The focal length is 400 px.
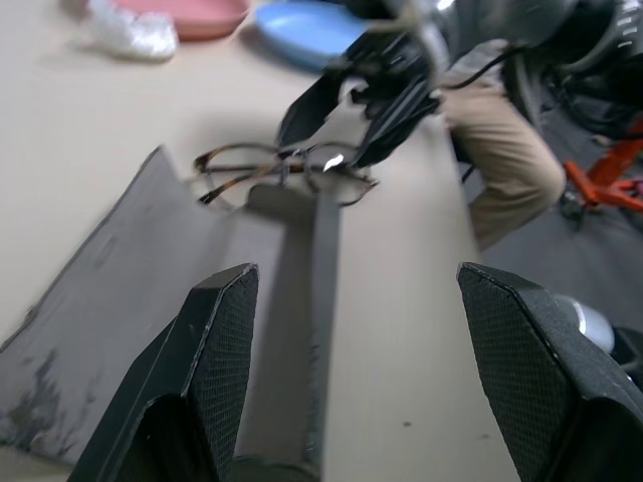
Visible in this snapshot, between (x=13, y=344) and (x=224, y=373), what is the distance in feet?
0.467

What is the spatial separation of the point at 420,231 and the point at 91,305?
0.658 feet

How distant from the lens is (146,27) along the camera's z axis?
37.2 centimetres

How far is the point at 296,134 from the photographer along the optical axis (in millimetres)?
266

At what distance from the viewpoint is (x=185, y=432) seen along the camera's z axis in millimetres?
61

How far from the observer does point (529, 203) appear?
3.466ft

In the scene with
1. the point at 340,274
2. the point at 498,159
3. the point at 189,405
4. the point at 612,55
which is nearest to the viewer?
the point at 189,405

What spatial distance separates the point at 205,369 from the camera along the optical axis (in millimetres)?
66

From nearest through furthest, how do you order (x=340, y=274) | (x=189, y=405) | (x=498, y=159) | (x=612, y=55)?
(x=189, y=405), (x=340, y=274), (x=612, y=55), (x=498, y=159)

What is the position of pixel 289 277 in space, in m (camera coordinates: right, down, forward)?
(-0.018, 0.018, 0.219)

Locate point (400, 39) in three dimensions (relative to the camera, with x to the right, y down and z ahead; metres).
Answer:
(0.050, -0.132, 0.253)

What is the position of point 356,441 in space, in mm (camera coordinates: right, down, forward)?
(14, 80, 161)

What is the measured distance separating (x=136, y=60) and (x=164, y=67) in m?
0.027

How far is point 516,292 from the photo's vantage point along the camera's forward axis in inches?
3.01

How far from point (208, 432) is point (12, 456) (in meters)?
0.121

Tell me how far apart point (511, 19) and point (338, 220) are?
194 mm

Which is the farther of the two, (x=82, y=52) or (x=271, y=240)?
(x=82, y=52)

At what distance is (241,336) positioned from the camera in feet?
0.290

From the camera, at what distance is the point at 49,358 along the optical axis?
0.162m

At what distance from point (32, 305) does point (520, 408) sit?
197 millimetres

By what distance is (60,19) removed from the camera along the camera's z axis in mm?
406

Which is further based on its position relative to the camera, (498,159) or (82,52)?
(498,159)

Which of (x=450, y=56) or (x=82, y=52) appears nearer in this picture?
(x=450, y=56)
